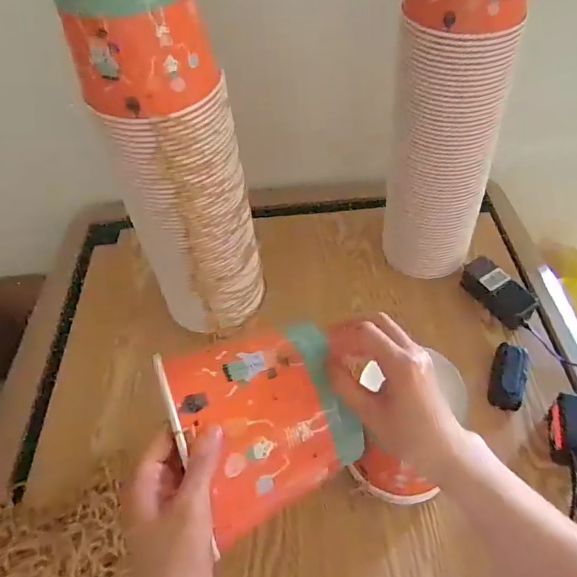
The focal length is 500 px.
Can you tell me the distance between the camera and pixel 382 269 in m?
0.888

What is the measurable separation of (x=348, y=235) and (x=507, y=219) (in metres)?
0.320

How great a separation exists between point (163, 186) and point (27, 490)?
442 mm

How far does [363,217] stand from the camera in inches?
37.67

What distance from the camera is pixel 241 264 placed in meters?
0.752

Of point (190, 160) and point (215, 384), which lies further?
point (190, 160)

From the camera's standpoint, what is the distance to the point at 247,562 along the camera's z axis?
647 millimetres

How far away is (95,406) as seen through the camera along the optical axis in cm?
81.8

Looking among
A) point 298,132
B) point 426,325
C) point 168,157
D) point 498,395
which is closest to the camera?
point 168,157

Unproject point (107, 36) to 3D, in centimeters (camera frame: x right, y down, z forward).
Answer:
(-16.9, -24.0, 47.5)

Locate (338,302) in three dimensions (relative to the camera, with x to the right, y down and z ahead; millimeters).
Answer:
(92, 23, 879)

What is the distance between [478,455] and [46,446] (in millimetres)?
632

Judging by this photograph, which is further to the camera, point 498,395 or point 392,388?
point 498,395

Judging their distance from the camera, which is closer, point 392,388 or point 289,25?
point 392,388

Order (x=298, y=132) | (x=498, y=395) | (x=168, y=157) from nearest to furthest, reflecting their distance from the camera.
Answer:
(x=168, y=157) < (x=498, y=395) < (x=298, y=132)

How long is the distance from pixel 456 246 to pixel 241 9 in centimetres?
55.4

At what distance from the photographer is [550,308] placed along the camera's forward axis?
82.8 centimetres

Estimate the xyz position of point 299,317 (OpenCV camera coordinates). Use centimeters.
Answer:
(2.3, 4.8, 87.7)

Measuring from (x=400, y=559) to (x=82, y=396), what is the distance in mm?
516

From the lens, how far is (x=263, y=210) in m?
0.981

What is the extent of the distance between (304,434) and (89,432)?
1.662ft

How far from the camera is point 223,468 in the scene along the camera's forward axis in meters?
0.365

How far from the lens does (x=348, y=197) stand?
3.093 feet
